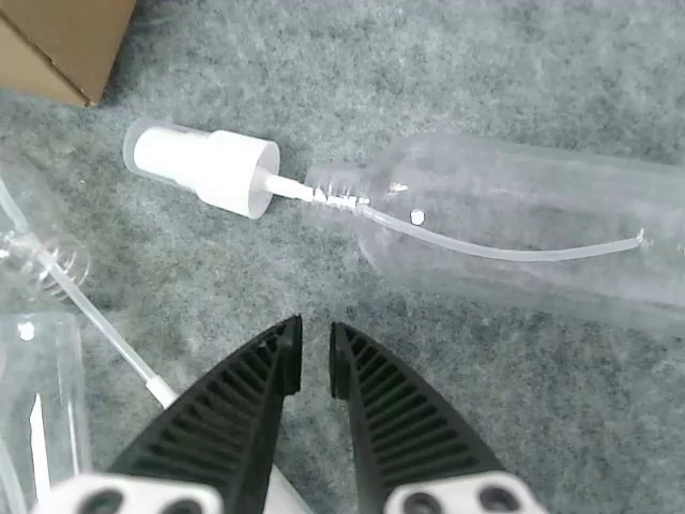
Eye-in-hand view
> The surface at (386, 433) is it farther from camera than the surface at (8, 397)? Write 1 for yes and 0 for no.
0
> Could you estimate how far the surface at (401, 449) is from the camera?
approx. 88 millimeters
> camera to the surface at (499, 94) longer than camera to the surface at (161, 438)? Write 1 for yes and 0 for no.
1
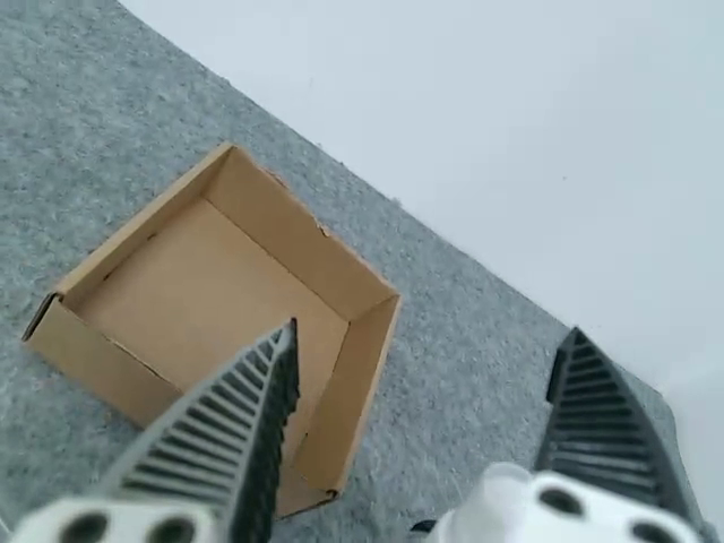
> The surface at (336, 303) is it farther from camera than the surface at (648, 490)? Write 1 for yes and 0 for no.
1
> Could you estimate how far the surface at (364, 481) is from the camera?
approx. 330 millimeters
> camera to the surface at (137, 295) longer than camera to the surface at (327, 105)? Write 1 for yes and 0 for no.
0
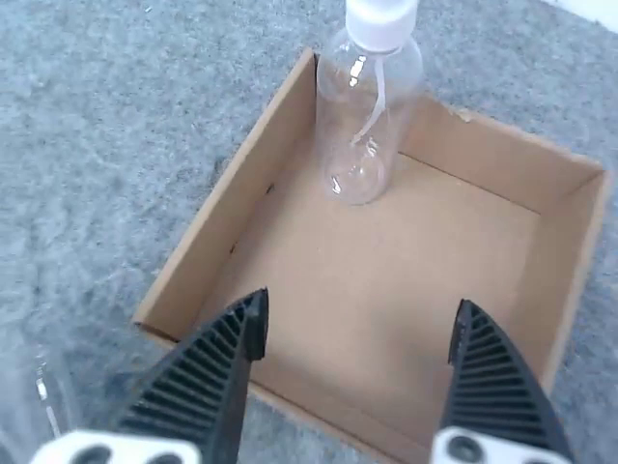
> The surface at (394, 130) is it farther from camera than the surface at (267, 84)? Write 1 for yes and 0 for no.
0
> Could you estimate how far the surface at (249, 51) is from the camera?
approx. 325 millimeters
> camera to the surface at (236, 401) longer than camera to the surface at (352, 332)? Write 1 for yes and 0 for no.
0
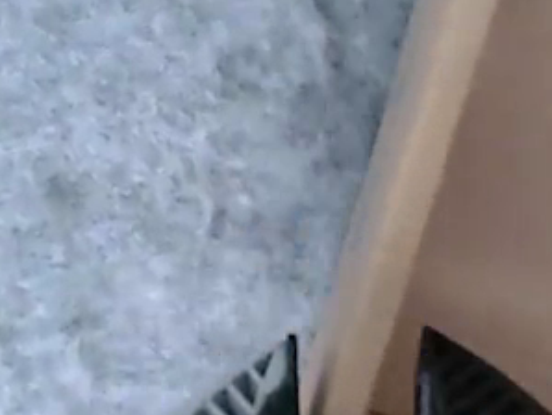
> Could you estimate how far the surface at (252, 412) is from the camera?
approx. 110 millimeters
